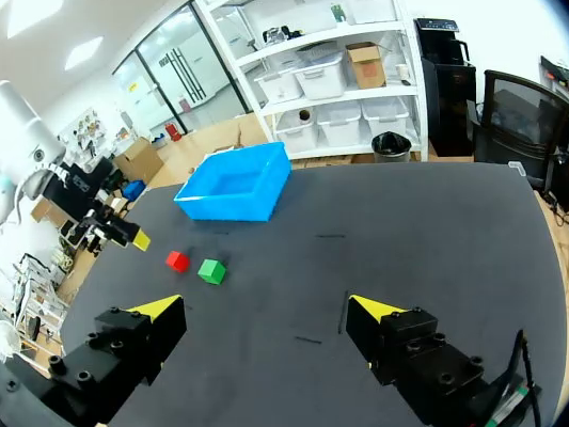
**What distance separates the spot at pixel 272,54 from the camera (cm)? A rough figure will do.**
153 cm

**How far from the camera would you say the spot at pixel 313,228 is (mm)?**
365 mm

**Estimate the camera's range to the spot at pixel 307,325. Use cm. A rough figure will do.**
26 cm

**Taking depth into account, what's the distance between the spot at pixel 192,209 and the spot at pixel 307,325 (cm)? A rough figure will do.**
35 cm

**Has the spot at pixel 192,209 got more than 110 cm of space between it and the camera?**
no

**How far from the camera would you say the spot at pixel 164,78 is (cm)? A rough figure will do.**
309 cm

